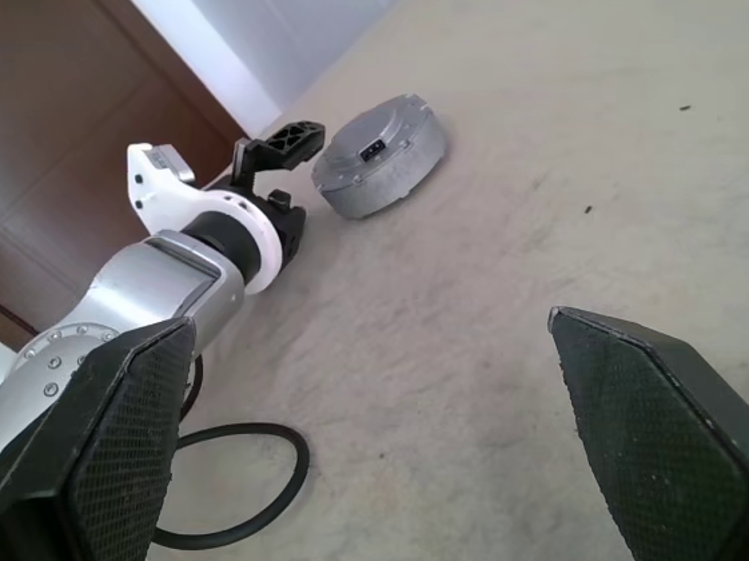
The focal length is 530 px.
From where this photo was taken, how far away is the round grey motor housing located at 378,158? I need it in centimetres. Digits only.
32.0

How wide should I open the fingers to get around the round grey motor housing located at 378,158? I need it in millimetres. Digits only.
84

